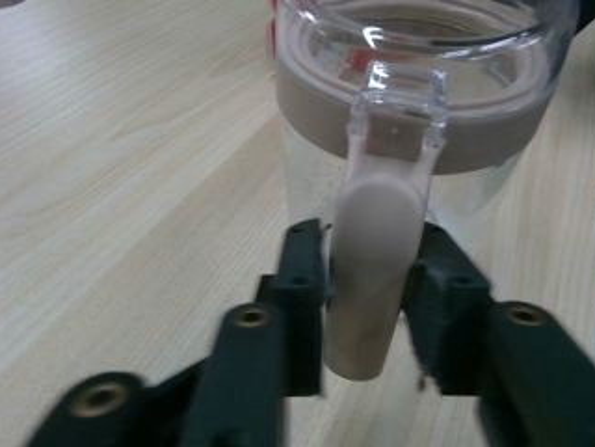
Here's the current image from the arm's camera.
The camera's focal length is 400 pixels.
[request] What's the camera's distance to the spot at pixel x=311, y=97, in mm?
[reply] 83 millimeters
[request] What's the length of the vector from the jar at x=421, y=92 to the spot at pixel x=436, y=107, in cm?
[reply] 0.4 centimeters
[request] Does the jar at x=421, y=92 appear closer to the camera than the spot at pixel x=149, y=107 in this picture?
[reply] Yes
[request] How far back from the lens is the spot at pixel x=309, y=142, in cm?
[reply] 9.1 centimeters
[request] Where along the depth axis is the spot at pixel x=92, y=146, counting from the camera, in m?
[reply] 0.236 meters
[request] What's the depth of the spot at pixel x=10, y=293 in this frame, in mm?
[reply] 169 millimeters
